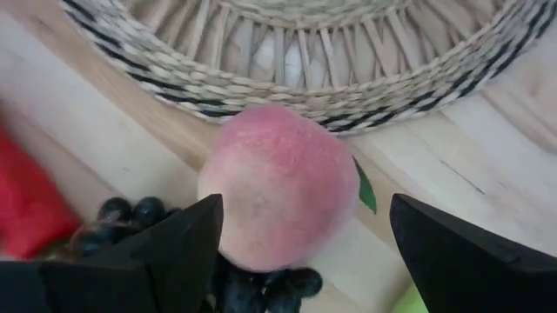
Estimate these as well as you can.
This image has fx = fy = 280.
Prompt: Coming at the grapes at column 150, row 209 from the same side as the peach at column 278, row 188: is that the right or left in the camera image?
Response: Right.

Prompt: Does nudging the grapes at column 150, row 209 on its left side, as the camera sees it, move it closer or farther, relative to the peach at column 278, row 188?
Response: Closer.

